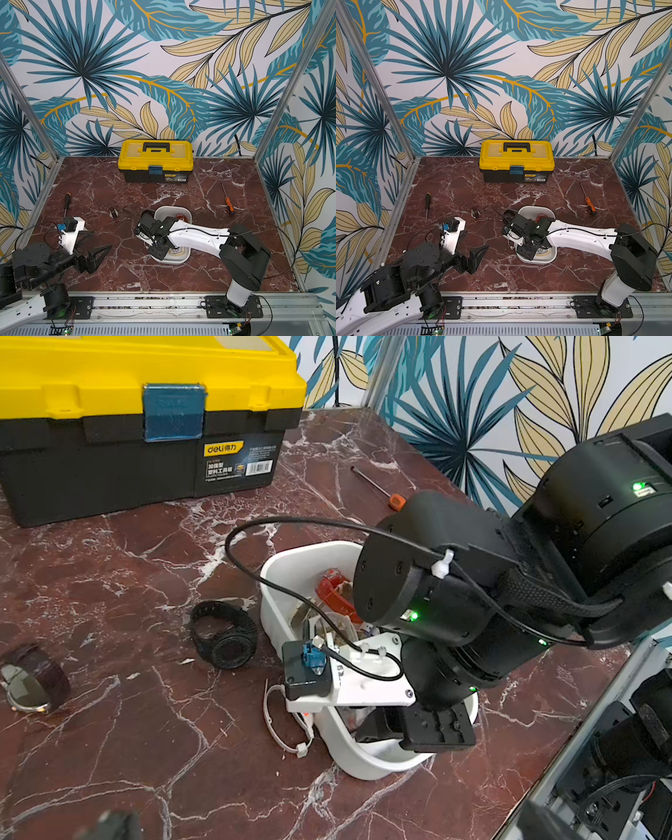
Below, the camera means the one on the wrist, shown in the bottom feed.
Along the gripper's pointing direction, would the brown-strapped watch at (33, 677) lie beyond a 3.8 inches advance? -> yep
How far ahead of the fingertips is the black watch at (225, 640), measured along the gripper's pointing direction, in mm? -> about 259 millimeters
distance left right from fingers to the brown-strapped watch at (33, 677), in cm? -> left: 22 centimeters
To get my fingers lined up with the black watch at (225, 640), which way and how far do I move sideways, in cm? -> left: 10 centimeters
